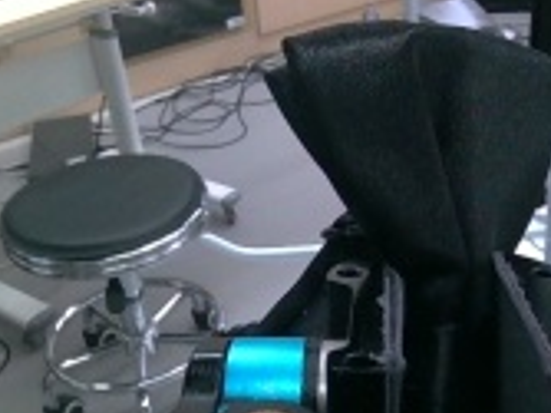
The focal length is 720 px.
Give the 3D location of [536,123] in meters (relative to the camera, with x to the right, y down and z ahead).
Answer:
(0.037, -0.012, 0.099)

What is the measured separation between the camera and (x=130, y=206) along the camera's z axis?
1.134 metres

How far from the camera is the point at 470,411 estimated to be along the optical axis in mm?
90

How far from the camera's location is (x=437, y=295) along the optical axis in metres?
0.092

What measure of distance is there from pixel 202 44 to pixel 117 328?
1604mm

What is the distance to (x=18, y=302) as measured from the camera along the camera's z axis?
1.562 metres

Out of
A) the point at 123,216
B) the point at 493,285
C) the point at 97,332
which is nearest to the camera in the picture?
the point at 493,285

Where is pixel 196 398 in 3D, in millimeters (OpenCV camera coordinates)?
(-9, 22, 83)

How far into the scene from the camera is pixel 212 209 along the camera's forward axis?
188.7 centimetres

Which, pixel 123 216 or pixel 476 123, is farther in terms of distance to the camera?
pixel 123 216

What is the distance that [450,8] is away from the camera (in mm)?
2446

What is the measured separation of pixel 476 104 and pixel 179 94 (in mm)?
2696

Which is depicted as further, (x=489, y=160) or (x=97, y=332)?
(x=97, y=332)

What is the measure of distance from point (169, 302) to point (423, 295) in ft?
4.531

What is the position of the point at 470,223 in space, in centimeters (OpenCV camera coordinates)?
(2.6, 0.2, 9.4)

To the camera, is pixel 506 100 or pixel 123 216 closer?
pixel 506 100

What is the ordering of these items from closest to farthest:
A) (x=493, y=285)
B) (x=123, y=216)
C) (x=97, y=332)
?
(x=493, y=285) → (x=123, y=216) → (x=97, y=332)

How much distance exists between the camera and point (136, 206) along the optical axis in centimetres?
113.2

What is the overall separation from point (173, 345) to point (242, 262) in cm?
34.7

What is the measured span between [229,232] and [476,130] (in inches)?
69.27

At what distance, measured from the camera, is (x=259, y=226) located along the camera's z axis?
6.127ft

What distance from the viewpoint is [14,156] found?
239.0cm
